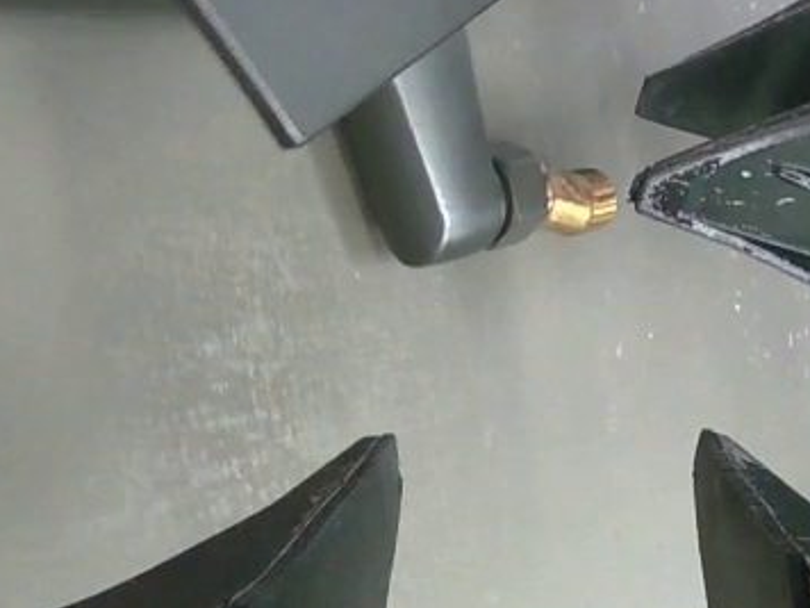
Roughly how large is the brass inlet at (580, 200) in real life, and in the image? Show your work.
True size ≈ 2.0 cm
Endpoints: (580, 169), (580, 233)
Size in pixels = 233 − 169 = 64 px
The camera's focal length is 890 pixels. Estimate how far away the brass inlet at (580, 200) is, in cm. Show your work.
Distance = focal length × true size ÷ size in pixels = 890 × 2.0 ÷ 64 = 27.8 cm
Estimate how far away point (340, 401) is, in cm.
24.5
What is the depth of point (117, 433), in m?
0.206
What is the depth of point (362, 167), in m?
0.238
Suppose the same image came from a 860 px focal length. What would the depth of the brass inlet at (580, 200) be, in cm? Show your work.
Distance = focal length × true size ÷ size in pixels = 860 × 2.0 ÷ 64 = 26.9 cm
